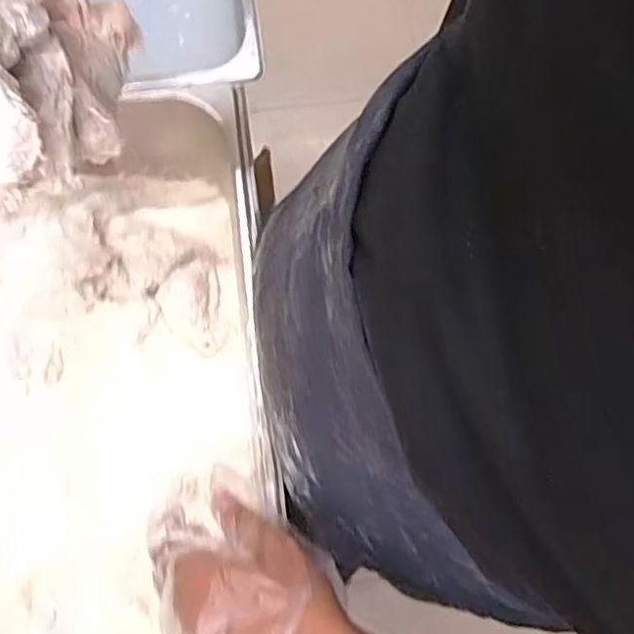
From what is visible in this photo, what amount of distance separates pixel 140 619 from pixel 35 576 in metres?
0.097

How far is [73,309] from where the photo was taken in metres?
0.515

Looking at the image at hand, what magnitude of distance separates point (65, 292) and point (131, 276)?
0.060m

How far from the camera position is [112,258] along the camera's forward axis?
1.762 ft

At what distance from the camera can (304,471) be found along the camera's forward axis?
37.9 centimetres

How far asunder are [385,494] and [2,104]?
28.3 centimetres

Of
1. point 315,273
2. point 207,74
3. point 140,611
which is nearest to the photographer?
point 315,273

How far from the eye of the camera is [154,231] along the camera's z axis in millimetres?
572

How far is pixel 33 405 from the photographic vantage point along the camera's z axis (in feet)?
1.775

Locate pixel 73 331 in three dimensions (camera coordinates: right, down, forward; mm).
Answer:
(-210, 12, 522)

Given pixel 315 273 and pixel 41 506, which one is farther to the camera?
pixel 41 506

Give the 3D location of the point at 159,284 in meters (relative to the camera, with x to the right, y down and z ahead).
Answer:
(-0.142, -0.029, 0.547)

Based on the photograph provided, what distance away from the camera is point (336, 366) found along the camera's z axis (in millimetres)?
299

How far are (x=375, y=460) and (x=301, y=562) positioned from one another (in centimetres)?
11.2

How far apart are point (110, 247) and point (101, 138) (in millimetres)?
170

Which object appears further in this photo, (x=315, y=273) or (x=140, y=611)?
(x=140, y=611)

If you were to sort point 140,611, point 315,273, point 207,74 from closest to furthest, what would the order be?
point 315,273
point 140,611
point 207,74

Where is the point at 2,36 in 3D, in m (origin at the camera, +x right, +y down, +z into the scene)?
(-0.166, -0.147, 0.316)

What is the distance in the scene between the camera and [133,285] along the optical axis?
538mm

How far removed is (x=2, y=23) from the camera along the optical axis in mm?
315

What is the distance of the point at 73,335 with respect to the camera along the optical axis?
1.714 feet

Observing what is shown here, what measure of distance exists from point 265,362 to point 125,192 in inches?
11.55

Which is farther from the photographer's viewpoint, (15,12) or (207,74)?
(207,74)
